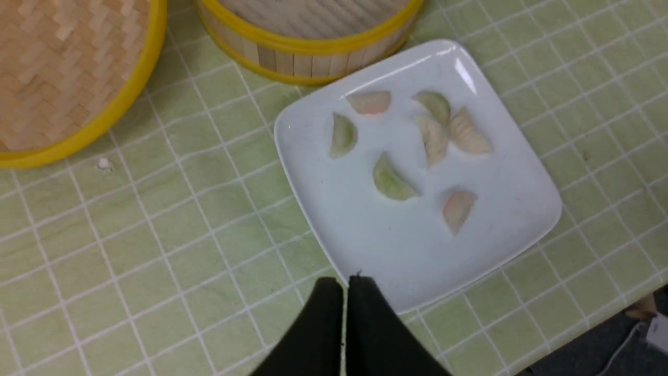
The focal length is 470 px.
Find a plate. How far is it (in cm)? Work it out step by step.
Location: (386, 238)
Endpoints: (356, 73), (474, 280)
Size in pixels = sqrt((474 - 356)^2 + (280 - 73)^2) = 238 px
Actual size: about 24.1 cm
Depth = focal length * actual size / size in pixels = 470 * 24.1 / 238 = 47.6 cm
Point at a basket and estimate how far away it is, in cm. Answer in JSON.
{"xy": [293, 46], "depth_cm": 44.1}
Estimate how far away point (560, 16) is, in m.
0.556
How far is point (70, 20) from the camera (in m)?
0.472
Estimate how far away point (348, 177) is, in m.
0.475
